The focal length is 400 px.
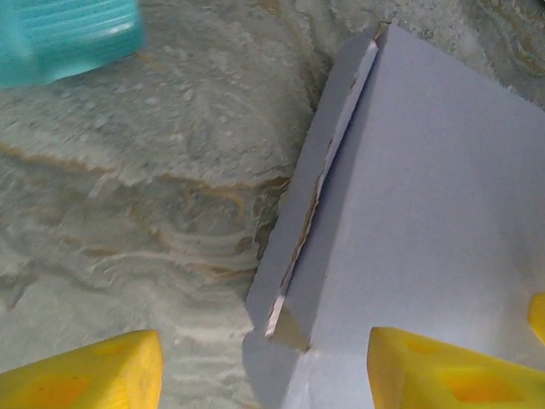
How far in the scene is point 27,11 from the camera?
0.359 ft

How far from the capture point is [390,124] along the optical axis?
15.7cm

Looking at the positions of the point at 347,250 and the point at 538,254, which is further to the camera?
the point at 538,254

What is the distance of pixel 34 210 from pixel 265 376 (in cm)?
11.5

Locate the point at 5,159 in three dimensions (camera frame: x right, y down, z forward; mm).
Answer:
(-105, -18, 151)

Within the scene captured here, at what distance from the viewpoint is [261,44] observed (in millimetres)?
177

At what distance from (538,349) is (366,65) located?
0.532 feet

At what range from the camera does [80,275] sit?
168 millimetres

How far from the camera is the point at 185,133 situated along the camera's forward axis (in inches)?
6.81

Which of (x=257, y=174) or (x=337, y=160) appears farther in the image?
(x=257, y=174)

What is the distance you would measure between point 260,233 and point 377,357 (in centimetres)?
11.2

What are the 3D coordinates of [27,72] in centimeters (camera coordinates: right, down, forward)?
(-7.8, -4.2, 12.2)

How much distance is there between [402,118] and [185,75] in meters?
0.09

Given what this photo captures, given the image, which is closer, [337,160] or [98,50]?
[98,50]

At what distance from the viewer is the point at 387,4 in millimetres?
195

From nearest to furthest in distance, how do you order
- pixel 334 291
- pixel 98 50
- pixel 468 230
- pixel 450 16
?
pixel 98 50 < pixel 334 291 < pixel 468 230 < pixel 450 16

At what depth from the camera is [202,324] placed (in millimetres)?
192

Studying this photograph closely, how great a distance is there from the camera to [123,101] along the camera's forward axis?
6.37 inches

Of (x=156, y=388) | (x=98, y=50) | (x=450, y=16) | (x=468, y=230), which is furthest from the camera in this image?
(x=450, y=16)

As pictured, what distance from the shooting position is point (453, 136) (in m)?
0.17

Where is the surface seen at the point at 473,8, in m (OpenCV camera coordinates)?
(0.108, -0.105, 0.213)

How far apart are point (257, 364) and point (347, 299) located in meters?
0.05
